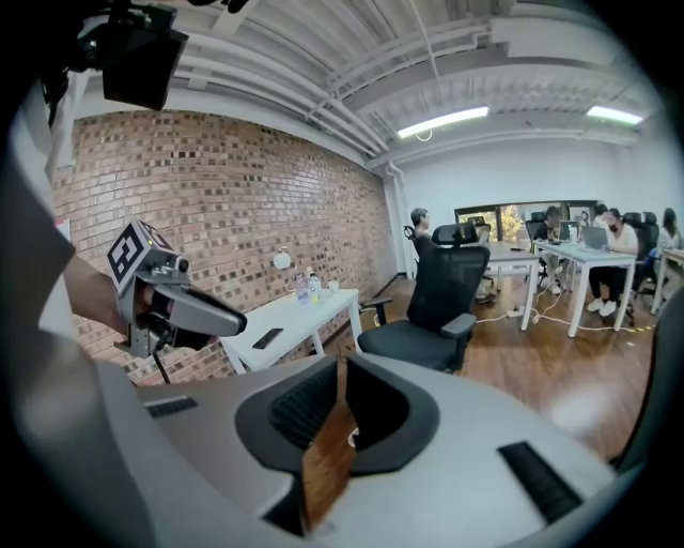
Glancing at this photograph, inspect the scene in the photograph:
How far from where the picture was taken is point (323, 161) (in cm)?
180.9

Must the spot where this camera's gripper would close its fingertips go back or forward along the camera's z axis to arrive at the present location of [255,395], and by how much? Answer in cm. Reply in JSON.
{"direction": "back", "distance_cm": 5.6}

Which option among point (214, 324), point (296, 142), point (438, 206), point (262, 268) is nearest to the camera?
point (214, 324)

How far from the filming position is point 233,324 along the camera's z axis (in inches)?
5.80

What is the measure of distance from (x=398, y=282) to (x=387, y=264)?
0.46 m

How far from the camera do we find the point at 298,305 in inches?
40.59

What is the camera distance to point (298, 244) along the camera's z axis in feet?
4.86

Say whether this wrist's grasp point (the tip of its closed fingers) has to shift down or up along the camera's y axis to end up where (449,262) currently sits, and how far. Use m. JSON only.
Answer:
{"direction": "up", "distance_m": 0.107}

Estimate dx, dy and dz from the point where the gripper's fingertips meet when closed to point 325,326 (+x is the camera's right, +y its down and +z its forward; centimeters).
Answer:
(-17.0, 57.1, 161.5)

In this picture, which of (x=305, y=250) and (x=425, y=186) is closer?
(x=305, y=250)

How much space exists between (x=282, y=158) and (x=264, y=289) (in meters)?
1.25

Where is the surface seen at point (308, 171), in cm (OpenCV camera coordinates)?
(-36.7, -110.0, 160.3)

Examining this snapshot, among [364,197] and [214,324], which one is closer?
[214,324]

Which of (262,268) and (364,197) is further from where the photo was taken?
(364,197)

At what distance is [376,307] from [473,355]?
101.2cm

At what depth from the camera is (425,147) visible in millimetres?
2156

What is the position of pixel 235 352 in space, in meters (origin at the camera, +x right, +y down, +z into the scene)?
(-0.486, 0.377, 0.614)

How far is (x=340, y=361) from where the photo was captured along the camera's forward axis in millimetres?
1421

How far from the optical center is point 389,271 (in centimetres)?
320.6

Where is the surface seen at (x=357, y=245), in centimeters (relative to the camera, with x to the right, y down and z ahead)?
(23.2, -36.4, 229.3)

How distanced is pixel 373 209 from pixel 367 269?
45.50 inches

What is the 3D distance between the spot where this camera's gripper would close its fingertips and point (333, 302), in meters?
0.90

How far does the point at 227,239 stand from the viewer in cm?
97.5

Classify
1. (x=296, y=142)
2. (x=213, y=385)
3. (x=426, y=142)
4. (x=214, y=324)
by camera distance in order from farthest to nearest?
(x=426, y=142), (x=296, y=142), (x=214, y=324), (x=213, y=385)

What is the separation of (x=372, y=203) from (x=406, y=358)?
2.66 metres

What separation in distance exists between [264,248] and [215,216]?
437mm

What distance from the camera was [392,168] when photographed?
8.499ft
